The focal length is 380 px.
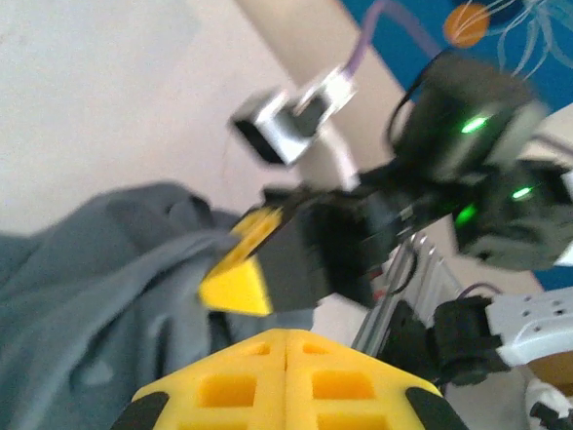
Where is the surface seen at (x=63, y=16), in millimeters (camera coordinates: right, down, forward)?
(-240, -214, 401)

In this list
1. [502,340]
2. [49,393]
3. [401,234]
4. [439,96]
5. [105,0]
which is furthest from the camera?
[105,0]

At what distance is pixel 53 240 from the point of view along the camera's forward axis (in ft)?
0.82

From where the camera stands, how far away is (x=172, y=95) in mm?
461

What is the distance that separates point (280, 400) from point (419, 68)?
67.9 centimetres

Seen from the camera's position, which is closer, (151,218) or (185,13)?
(151,218)

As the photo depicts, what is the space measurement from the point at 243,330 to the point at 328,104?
13.9 cm

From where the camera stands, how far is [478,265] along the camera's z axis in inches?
29.27

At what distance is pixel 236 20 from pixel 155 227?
0.48 metres

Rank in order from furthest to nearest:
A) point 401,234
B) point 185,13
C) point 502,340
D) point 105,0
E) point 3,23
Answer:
point 185,13 > point 105,0 > point 502,340 > point 3,23 > point 401,234

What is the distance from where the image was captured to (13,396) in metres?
0.18

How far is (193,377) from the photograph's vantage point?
0.07 meters

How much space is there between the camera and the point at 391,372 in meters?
0.07

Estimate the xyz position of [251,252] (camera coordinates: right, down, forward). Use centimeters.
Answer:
(-1.9, 2.0, 20.7)

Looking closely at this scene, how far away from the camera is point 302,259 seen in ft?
0.71

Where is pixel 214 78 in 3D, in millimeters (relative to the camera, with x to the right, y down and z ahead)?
(-101, -191, 531)

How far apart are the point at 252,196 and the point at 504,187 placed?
29.3 cm

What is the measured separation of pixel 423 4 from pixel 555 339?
0.51 m

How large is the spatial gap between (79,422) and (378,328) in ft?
1.36

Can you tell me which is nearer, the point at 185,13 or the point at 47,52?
the point at 47,52

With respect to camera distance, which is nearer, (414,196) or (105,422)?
(105,422)

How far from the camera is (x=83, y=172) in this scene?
34.2cm

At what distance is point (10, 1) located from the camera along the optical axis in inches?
14.41
